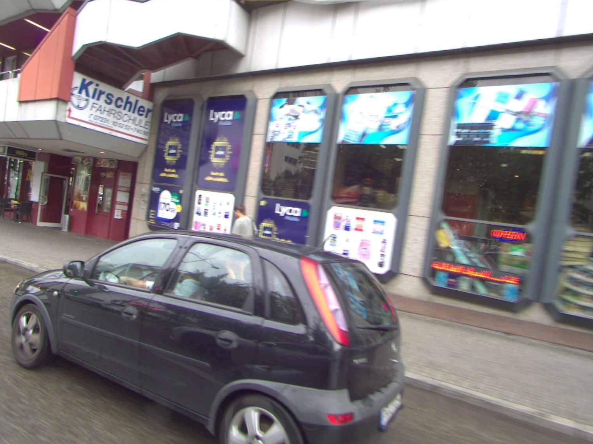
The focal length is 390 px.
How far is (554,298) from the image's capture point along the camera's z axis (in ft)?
20.6

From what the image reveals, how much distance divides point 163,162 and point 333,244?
5.92 meters

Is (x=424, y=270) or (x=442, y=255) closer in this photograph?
(x=424, y=270)

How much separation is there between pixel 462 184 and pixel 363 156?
2.18 metres

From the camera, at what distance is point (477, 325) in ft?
22.7

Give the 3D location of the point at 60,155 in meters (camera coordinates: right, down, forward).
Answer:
(-9.32, -2.55, 14.72)

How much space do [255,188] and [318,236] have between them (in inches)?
83.8

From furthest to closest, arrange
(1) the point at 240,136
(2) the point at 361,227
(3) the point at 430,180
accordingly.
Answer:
1. (1) the point at 240,136
2. (2) the point at 361,227
3. (3) the point at 430,180

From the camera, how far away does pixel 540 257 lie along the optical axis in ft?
21.2

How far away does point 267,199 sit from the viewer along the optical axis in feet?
30.2

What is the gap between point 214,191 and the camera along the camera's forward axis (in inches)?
396

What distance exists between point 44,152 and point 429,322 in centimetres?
1481

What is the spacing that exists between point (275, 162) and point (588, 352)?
272 inches

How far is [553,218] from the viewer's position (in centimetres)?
650

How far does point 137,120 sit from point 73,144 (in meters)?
1.89

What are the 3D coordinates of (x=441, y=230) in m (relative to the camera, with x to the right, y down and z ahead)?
(2.78, 0.16, 7.70)

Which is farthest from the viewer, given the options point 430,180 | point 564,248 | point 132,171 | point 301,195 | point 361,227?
point 132,171

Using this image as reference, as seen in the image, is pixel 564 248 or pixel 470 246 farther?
pixel 470 246

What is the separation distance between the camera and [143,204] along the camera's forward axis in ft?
38.7

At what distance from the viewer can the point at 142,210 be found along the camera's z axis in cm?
1177

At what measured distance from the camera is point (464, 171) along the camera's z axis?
7.99 m

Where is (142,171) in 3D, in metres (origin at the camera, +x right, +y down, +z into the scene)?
(-4.84, -1.54, 11.89)

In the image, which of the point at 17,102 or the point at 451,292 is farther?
the point at 17,102
